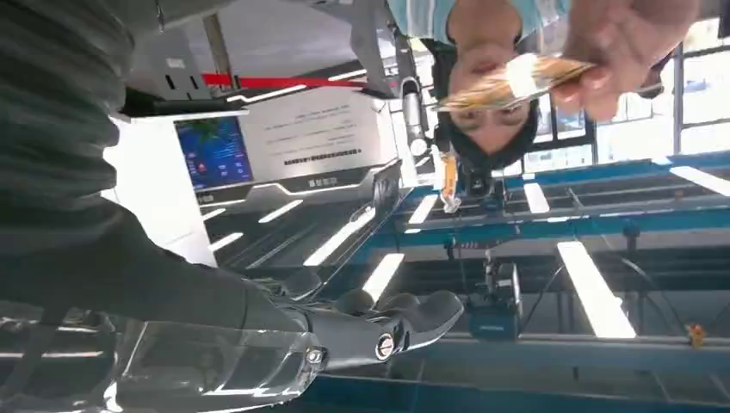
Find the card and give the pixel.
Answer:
(507, 82)

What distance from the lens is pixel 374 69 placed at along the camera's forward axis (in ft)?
10.453

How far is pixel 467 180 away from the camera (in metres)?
2.151

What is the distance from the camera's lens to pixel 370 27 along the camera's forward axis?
123.64 inches
